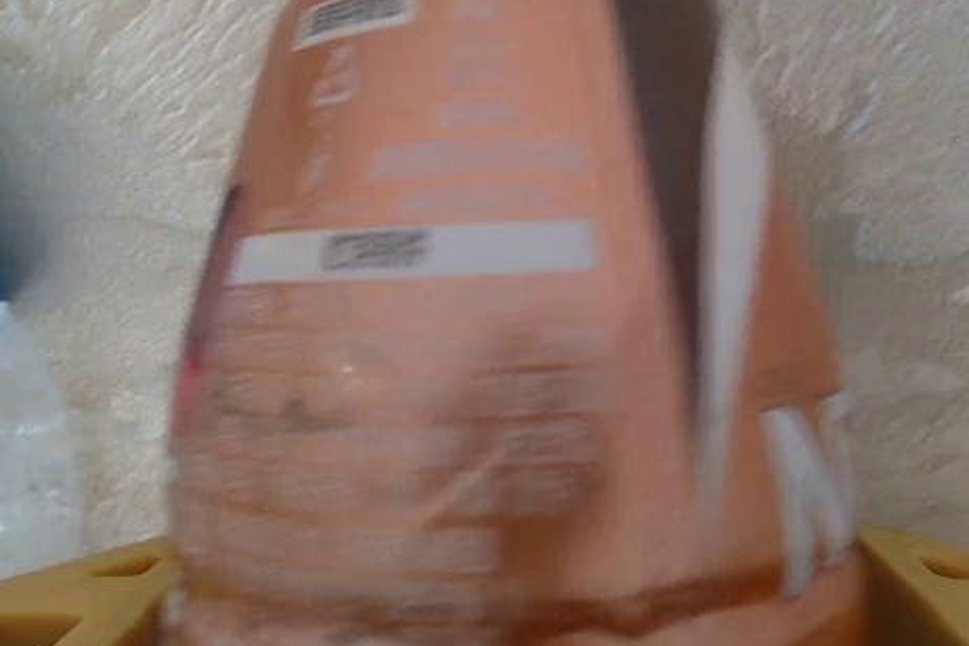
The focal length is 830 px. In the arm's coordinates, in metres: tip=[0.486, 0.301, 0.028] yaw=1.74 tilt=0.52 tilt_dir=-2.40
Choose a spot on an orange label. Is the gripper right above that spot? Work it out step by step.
Orange label: pixel (496, 399)
Spot straight below the gripper: (563, 533)
Gap right in the picture: about 0.010 m, ignoring height (the point only appears left of the landing spot because of the viewpoint)
Gap up in the picture: about 0.027 m
Picture right, in the arm's axes = (cos(yaw), sin(yaw)) = (cos(1.74), sin(1.74)) = (-0.168, 0.986)
Picture up, in the arm's axes = (-sin(yaw), cos(yaw)) = (-0.986, -0.168)
Move = gap right * picture right + gap up * picture up = 0.010 * (-0.168, 0.986) + 0.027 * (-0.986, -0.168) = (-0.028, 0.005) m
New position = tip + move = (0.486, 0.301) + (-0.028, 0.005) = (0.458, 0.306) m
Distance to move = sqrt((-0.028)^2 + 0.005^2) = 0.028 m
Lined up (within 0.02 m)? 0.028 >= 0.02, so no
